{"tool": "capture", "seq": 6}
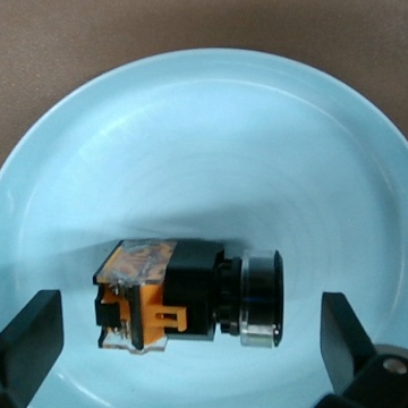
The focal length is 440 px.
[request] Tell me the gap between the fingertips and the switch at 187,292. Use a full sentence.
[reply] Distance from the claw tips to the switch at 187,292 is estimated at 1.8cm.
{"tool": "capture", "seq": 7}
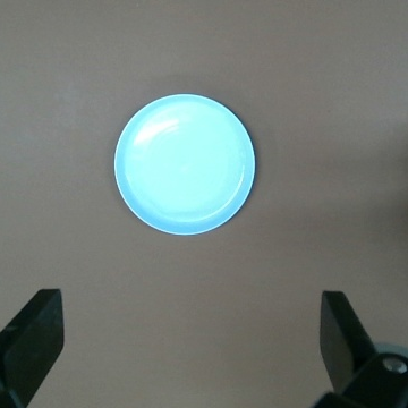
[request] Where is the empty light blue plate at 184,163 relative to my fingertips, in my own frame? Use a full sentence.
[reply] From the current fingertip position, the empty light blue plate at 184,163 is reached by moving 3.7cm left, 0.6cm up and 43.0cm forward.
